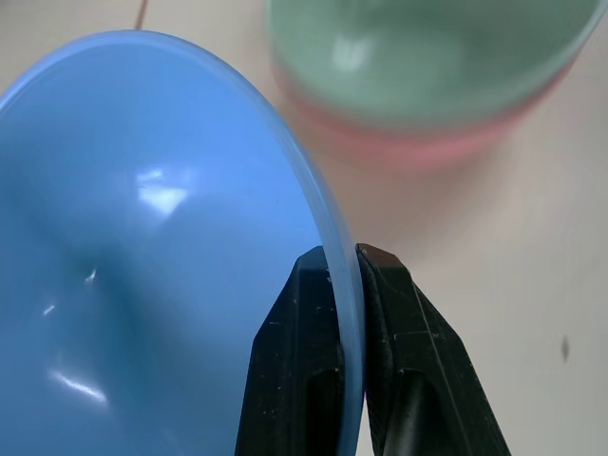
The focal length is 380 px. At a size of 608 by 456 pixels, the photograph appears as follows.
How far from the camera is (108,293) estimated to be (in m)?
0.144

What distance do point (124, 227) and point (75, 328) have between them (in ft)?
0.146

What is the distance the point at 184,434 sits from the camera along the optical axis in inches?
5.04

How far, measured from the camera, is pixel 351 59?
0.179m

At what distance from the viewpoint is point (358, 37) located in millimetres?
184

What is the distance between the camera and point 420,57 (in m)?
0.176

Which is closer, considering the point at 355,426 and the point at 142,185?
the point at 355,426

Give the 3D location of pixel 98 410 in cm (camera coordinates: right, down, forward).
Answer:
(-7.6, 6.7, 13.6)

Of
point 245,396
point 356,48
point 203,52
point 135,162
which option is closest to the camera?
point 245,396

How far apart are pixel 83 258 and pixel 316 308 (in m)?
0.119

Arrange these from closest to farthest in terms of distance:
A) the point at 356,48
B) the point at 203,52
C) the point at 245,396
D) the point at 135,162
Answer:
the point at 245,396
the point at 203,52
the point at 135,162
the point at 356,48

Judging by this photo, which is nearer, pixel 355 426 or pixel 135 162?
pixel 355 426

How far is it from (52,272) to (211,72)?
0.114 m

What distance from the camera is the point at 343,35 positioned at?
0.185 metres

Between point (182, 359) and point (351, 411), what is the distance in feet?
0.275

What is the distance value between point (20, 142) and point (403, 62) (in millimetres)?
159

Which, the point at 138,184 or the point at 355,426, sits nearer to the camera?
the point at 355,426

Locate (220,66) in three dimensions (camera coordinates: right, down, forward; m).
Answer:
(-0.017, -0.034, 0.078)

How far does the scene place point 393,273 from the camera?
0.072 meters

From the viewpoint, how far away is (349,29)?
186 mm

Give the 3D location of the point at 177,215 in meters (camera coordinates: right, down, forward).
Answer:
(-0.045, -0.005, 0.133)

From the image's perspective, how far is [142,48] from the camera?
0.086 metres

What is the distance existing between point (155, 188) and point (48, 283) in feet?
0.196
